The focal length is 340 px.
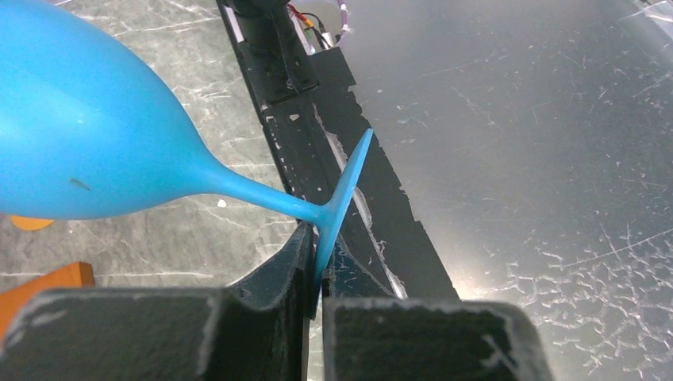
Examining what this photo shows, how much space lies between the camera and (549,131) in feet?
1.262

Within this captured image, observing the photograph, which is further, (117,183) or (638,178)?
(638,178)

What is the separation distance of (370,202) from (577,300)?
0.219m

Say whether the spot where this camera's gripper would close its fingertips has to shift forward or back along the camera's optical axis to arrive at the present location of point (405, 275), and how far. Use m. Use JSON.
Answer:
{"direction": "forward", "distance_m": 0.192}

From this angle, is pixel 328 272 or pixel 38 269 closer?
pixel 328 272

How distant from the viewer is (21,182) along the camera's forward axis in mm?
105

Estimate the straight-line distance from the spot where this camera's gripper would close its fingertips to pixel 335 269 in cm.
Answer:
5.4

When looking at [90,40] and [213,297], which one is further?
[90,40]

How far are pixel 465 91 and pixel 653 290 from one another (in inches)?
10.77

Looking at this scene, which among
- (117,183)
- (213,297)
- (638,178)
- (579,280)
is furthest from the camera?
(638,178)

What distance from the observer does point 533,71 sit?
16.29 inches

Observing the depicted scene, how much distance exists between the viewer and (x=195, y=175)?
0.127 m

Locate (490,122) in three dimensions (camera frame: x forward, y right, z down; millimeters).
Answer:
(393, 178, -81)

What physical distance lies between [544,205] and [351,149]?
8.42 inches

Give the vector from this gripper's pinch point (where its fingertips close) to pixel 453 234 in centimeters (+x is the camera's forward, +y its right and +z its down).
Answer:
(20.3, 12.8, 2.6)

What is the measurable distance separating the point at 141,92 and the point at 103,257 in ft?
1.110

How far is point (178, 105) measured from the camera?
135 mm

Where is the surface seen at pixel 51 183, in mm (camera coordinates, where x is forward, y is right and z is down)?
(108, -90, -3)

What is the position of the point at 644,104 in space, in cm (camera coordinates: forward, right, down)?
(38.8, 35.4, -10.1)

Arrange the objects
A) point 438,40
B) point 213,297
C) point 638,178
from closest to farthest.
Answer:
point 213,297, point 638,178, point 438,40

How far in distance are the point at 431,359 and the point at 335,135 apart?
14.95 inches

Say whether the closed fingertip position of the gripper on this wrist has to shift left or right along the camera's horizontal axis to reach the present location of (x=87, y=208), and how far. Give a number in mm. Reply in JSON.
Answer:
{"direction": "left", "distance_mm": 80}

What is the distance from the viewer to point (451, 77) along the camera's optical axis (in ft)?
1.374

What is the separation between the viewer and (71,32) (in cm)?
11.3

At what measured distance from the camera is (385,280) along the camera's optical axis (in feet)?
1.121

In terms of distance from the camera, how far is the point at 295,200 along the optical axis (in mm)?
132

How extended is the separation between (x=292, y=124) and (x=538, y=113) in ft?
0.946
